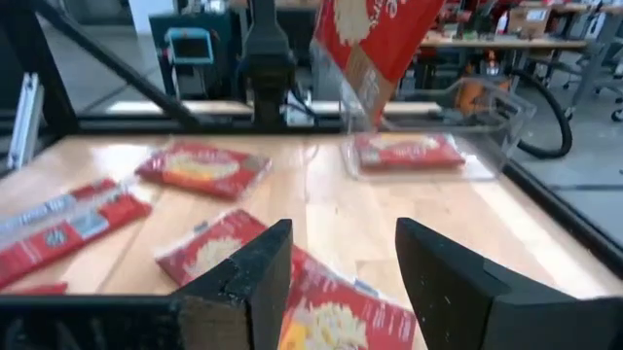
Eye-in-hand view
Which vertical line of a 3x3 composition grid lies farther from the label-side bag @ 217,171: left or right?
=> Right
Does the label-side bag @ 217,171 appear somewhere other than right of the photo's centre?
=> Yes
